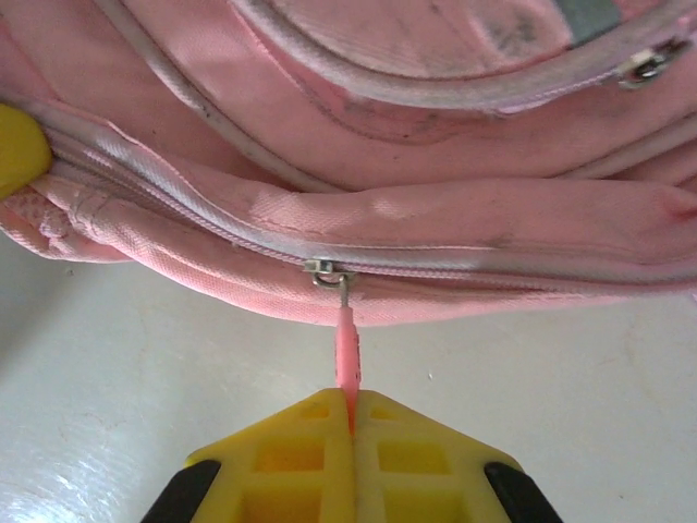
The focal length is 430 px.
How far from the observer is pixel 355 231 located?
0.368 ft

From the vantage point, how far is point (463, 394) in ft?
0.549

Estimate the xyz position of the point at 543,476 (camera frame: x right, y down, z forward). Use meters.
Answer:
(0.077, 0.083, 0.164)

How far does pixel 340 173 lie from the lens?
124 mm

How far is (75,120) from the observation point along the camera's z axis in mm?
121

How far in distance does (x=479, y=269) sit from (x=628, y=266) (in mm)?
37

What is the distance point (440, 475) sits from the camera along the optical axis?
6.1 cm

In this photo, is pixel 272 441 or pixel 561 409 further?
pixel 561 409

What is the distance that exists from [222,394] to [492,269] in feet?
0.431

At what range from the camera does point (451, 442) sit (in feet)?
0.228

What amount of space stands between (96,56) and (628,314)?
195 millimetres

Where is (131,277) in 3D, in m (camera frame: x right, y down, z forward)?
(-0.096, 0.007, 0.189)

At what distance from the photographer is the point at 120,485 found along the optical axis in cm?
19.8

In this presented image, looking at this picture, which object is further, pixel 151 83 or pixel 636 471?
pixel 636 471

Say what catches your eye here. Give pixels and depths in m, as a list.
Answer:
- slider [323,269]: 0.115 m

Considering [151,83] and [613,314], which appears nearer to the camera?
[151,83]

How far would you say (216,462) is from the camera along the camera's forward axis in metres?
0.063

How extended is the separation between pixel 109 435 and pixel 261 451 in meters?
0.168
